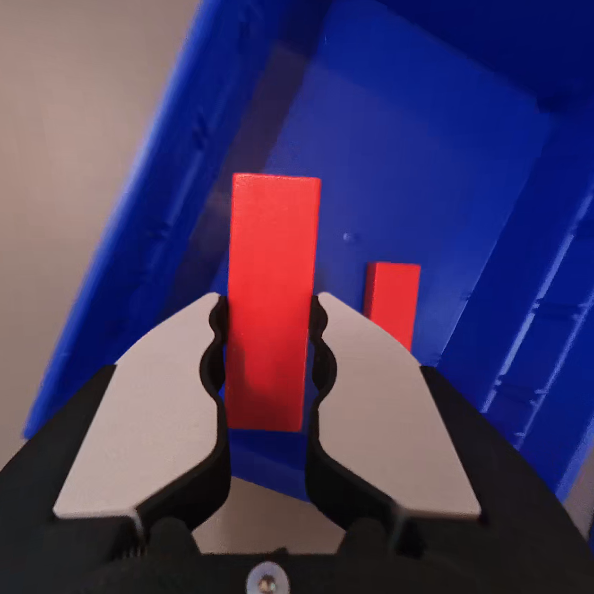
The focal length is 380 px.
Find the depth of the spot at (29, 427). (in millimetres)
roughly 125 millimetres
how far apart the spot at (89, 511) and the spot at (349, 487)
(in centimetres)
roughly 4.4 centimetres
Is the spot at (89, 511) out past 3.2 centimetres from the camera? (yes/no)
yes
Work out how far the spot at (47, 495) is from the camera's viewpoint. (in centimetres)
roughly 5.9 centimetres
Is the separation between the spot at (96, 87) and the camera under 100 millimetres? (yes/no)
no
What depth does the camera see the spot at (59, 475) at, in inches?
roughly 2.5 inches
